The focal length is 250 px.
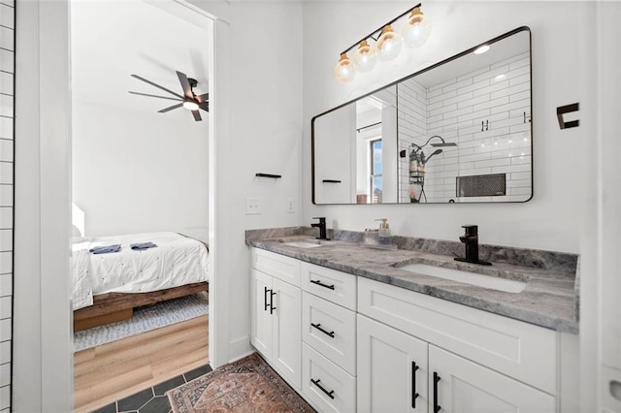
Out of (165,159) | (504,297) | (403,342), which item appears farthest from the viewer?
(165,159)

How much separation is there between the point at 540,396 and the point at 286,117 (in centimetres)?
213

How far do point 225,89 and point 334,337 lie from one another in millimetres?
1723

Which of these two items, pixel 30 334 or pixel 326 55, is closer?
pixel 30 334

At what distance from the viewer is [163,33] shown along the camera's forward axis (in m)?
2.46

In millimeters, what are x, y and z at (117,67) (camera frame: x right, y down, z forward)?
(-2370, -1714, 3084)

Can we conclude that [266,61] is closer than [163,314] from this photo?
Yes

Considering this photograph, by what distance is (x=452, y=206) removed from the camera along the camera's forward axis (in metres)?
1.34

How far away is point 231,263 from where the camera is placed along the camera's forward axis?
182cm

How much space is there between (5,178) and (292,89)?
6.10 ft

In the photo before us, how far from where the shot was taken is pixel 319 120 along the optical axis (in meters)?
2.11

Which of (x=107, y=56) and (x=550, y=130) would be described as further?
(x=107, y=56)

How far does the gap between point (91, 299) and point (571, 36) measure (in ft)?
11.6

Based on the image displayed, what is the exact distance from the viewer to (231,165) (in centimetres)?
182

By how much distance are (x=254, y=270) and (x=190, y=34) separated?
94.1 inches

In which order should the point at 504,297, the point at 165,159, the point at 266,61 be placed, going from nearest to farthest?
the point at 504,297 → the point at 266,61 → the point at 165,159

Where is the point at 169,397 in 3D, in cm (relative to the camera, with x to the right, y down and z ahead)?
(-83, 113, 148)

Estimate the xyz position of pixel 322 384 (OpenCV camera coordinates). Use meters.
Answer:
(0.06, 0.90, 1.26)

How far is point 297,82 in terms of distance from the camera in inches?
88.7

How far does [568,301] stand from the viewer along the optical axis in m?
0.69

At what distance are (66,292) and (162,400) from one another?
2.72ft

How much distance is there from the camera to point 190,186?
5176 mm

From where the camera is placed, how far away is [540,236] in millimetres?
1060
